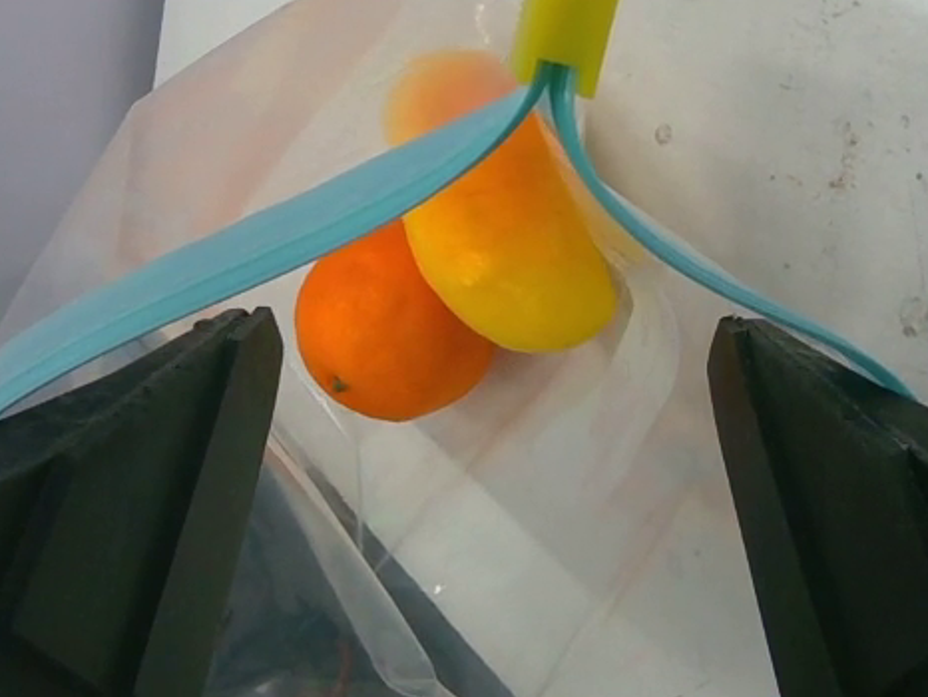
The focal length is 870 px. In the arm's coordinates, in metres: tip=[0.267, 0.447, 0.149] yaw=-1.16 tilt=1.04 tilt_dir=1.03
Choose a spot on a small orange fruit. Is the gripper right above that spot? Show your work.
Small orange fruit: pixel (395, 355)
Going straight down, the gripper lands at: (835, 257)
Error right in the picture ≈ -0.113 m
Error up in the picture ≈ -0.036 m
Picture right, in the arm's axes = (cos(yaw), sin(yaw)) = (cos(-1.16), sin(-1.16)) = (0.399, -0.917)
Picture up, in the arm's axes = (-sin(yaw), cos(yaw)) = (0.917, 0.399)
Move = error right × picture right + error up × picture up = -0.113 × (0.399, -0.917) + (-0.036) × (0.917, 0.399) = (-0.078, 0.089) m
Goal = tip + move = (0.267, 0.447) + (-0.078, 0.089) = (0.189, 0.536) m
Length of the move = √((-0.078)² + 0.089²) = 0.118 m
Lined up (within 0.02 m)? 0.118 ≥ 0.02, so no
